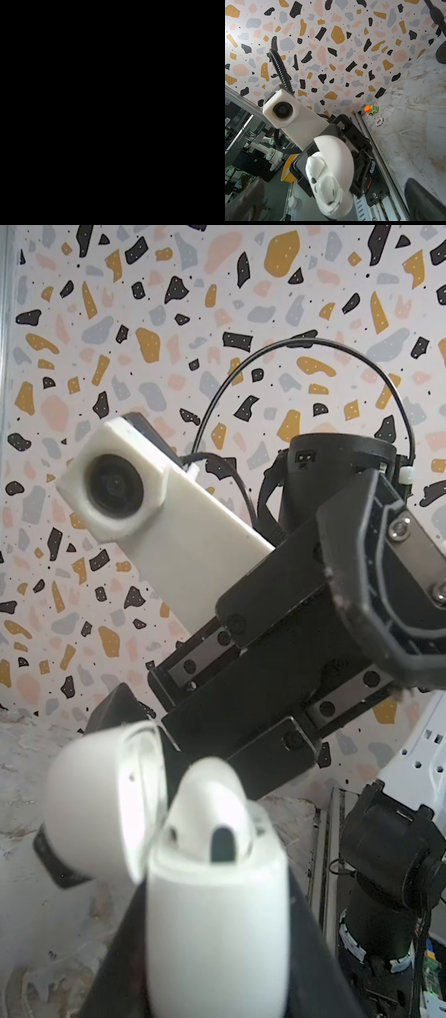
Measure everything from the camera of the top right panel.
<question>From the wrist camera view, how far is the white earbud at <315, 168> from the fingertips? No need to be exact.</question>
<answer>2 cm</answer>
